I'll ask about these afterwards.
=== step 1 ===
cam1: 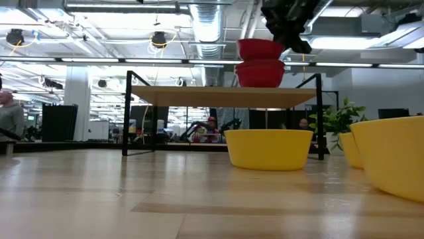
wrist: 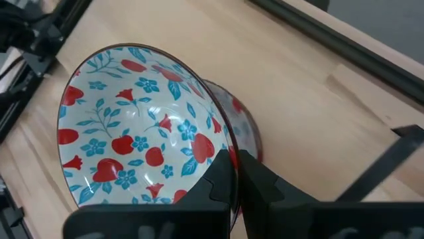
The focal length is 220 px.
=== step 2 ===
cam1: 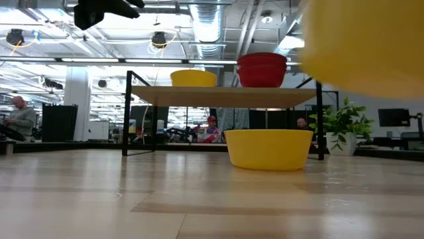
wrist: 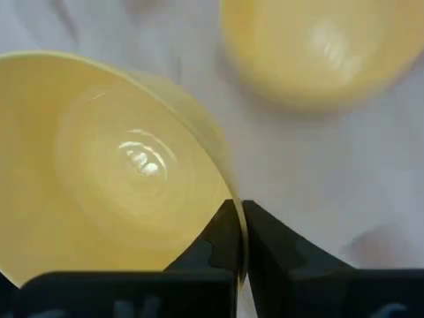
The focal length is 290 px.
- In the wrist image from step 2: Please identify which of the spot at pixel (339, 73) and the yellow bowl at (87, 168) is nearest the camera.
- The yellow bowl at (87, 168)
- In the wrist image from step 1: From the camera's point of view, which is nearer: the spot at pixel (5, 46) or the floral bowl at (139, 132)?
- The floral bowl at (139, 132)
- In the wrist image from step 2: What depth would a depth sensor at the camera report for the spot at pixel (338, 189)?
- Approximately 20.3cm
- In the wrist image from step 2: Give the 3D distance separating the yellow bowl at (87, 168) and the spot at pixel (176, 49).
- Approximately 12.8cm
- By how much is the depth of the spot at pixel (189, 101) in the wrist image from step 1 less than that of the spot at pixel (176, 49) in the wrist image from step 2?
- 8.0cm
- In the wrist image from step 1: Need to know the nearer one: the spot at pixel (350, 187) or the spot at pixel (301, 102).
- The spot at pixel (350, 187)
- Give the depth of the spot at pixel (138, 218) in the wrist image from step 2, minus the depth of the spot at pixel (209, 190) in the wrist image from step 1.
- 7.9cm
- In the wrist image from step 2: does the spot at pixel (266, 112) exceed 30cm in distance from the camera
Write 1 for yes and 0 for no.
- 0
